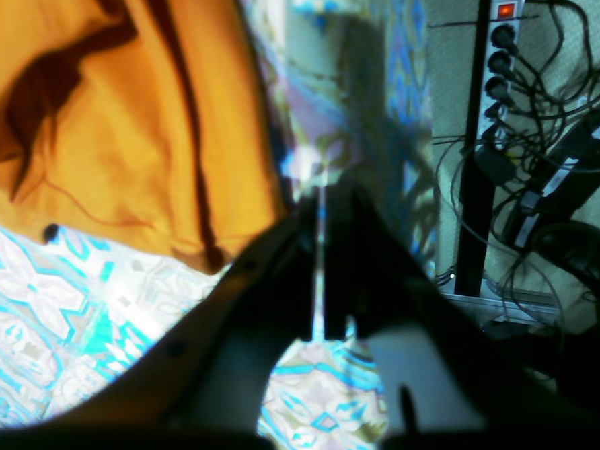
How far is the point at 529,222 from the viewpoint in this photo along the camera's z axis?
0.85 metres

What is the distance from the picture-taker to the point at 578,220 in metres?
0.85

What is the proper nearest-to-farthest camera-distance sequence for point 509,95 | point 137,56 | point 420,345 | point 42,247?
point 420,345 < point 137,56 < point 42,247 < point 509,95

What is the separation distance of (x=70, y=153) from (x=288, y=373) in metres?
0.14

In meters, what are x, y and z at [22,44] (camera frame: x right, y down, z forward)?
(-0.095, -0.062, 0.136)

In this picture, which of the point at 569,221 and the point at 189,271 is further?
the point at 569,221

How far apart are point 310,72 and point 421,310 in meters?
0.08

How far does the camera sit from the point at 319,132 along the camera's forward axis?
119mm

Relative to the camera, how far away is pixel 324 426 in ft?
0.65

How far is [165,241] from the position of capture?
0.16 metres

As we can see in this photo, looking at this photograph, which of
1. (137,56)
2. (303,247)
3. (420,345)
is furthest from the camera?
(137,56)

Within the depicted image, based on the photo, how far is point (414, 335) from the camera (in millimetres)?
70

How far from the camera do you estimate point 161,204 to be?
147 mm

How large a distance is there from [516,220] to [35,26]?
0.97m

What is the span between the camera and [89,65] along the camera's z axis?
5.40 inches

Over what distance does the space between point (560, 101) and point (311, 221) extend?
898 mm

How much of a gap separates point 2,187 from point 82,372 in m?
0.17

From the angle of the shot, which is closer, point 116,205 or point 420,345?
point 420,345

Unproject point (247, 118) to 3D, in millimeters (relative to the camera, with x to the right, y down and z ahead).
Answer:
(-16, -34, 120)

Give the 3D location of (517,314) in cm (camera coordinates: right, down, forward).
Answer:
(61.4, 25.3, 96.7)

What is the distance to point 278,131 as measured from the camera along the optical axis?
0.400 feet

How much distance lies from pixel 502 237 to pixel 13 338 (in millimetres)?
954

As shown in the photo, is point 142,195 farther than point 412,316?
Yes
